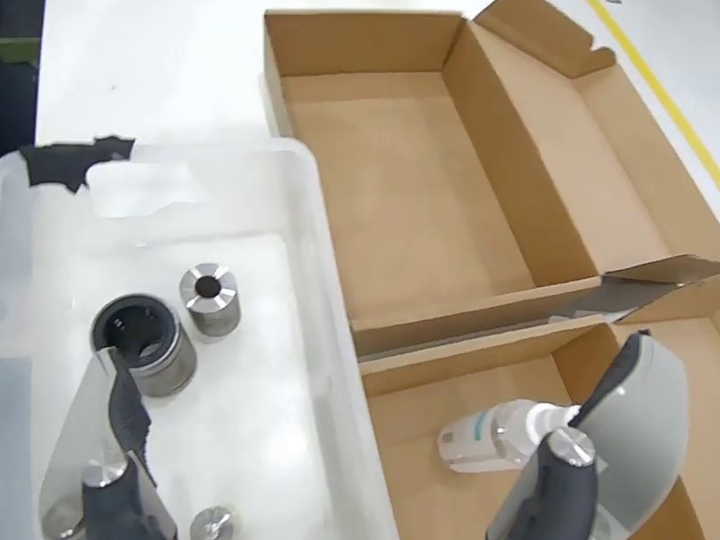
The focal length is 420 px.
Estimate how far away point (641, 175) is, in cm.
48.1
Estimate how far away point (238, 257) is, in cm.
35.6
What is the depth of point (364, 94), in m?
0.446
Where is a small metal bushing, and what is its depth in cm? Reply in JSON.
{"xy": [208, 288], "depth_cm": 29.7}
